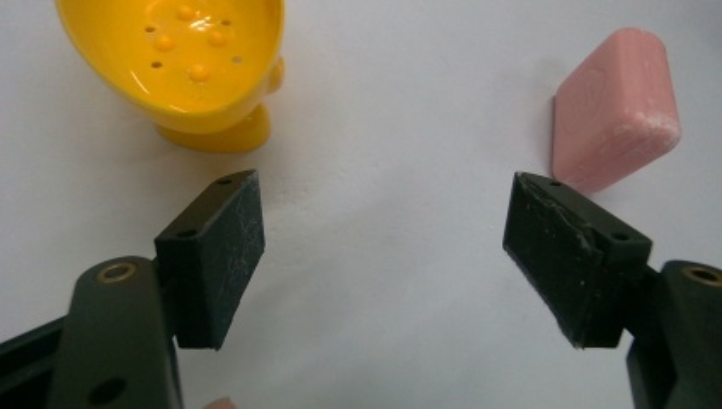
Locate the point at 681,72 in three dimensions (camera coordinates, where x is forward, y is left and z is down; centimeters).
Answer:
(28.2, -24.7, -10.2)

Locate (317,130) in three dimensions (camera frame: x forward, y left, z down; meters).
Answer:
(0.179, 0.021, -0.036)

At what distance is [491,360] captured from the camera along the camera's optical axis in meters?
0.15

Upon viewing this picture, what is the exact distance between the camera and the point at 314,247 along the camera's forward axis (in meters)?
0.15

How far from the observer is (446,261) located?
163 millimetres

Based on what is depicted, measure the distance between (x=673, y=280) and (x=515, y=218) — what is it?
4.0 cm

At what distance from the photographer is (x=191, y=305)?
7.6cm

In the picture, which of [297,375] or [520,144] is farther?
[520,144]

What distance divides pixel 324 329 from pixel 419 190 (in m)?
0.08

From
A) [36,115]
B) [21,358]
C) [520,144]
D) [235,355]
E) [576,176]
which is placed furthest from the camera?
[520,144]

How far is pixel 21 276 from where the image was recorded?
124mm

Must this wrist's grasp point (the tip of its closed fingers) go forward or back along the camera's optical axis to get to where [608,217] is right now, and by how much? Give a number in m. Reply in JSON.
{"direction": "back", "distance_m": 0.028}

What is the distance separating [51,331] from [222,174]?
10.1 centimetres

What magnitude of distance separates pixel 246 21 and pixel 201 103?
0.05 m

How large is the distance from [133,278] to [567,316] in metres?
0.09

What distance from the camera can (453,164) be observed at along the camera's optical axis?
0.621ft

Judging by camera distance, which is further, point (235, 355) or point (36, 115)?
point (36, 115)

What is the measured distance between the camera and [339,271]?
0.15 metres

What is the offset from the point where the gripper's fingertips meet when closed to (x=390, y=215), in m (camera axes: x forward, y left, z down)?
(0.059, -0.009, 0.009)

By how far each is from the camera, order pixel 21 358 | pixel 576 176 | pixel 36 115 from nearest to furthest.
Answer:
pixel 21 358 → pixel 36 115 → pixel 576 176

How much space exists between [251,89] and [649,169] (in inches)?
9.26

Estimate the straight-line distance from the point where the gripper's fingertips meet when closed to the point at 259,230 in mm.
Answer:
36

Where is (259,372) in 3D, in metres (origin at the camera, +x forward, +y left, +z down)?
(0.127, 0.035, 0.058)

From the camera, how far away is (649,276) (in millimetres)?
72

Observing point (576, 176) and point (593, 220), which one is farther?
point (576, 176)

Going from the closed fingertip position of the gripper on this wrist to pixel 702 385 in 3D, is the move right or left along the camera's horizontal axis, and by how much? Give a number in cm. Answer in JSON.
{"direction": "right", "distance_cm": 4.1}

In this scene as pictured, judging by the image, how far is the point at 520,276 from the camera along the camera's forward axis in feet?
0.55
